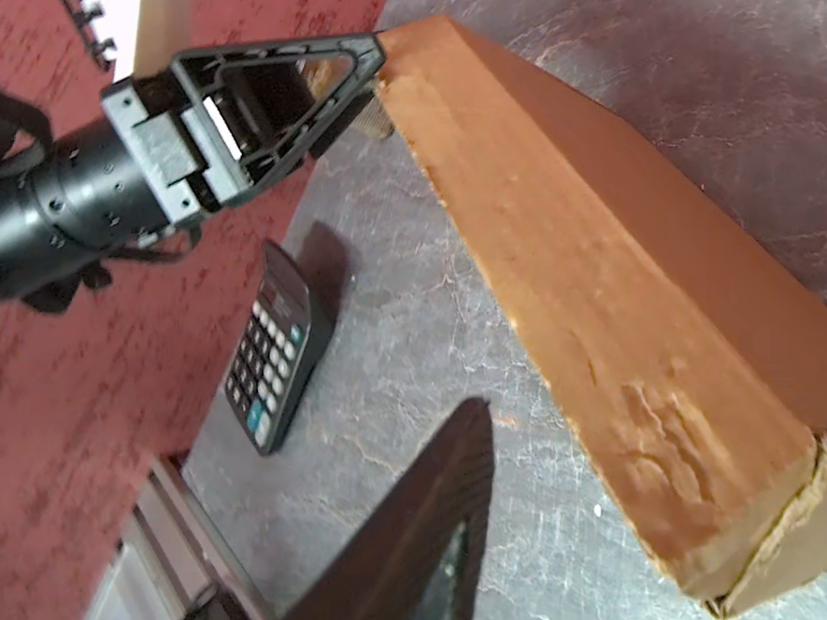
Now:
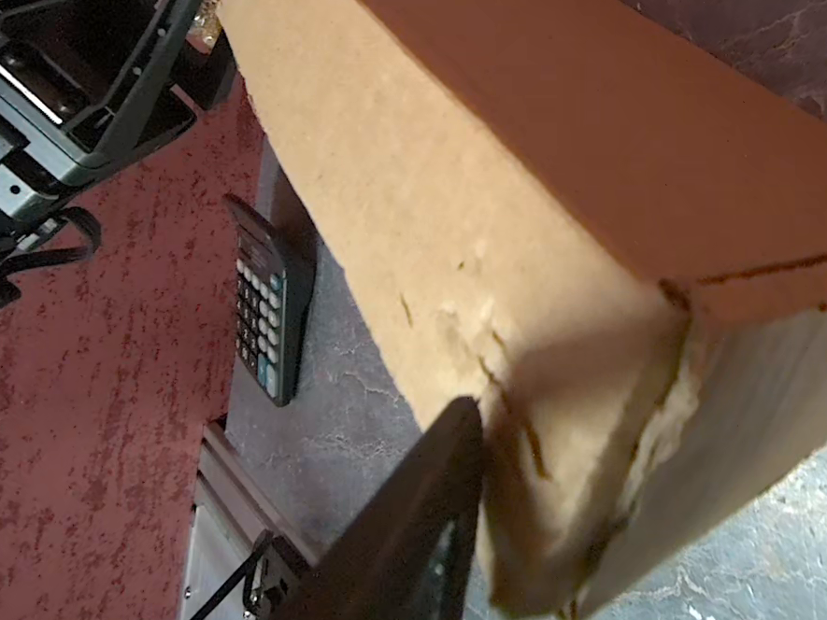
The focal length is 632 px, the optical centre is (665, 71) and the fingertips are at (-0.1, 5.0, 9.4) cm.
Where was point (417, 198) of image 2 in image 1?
[621, 315]
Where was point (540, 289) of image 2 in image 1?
[724, 402]
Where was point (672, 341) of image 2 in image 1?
[812, 459]
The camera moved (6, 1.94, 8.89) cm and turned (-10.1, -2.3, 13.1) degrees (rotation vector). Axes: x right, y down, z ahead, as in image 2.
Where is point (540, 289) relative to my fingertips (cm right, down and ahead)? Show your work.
Same point in image 1: (724, 402)
Lens distortion: small
With the camera's turn undone = (724, 402) rotated by (10.1, 2.3, -13.1) degrees = (801, 250)
Parallax in x = 801 − 540 = 261 px
Pixels from centre = 801 − 665 = 136 px
Depth = (focal length × move right − pixels from centre × move ahead) ÷ parallax = (632 × 6 − 136 × 8.89) ÷ 261 = (3792 − 1209.04) ÷ 261 = 2582.96 ÷ 261 = 9.9 cm
Right of the camera ≈ -2.0 cm
Down from the camera ≈ 3.2 cm
Offset = (right, down, depth) − fingertips = (-2.0, 3.2, 9.9) − (-0.1, 5.0, 9.4) = (-1.9, -1.8, 0.5) cm
Between the fingers? maybe
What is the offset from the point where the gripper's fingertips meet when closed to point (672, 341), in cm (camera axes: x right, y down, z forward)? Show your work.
Same point in image 1: (812, 459)
Lens distortion: small
With the camera's turn undone = (812, 459) rotated by (10.1, 2.3, -13.1) degrees = (892, 282)
Parallax in x = 892 − 672 = 220 px
Pixels from centre = 892 − 665 = 227 px
Depth = (focal length × move right − pixels from centre × move ahead) ÷ parallax = (632 × 6 − 227 × 8.89) ÷ 220 = (3792 − 2018.03) ÷ 220 = 1773.97 ÷ 220 = 8.1 cm
Right of the camera ≈ 0.1 cm
Down from the camera ≈ 3.2 cm
Offset = (right, down, depth) − fingertips = (0.1, 3.2, 8.1) − (-0.1, 5.0, 9.4) = (0.2, -1.8, -1.3) cm
Between the fingers? no
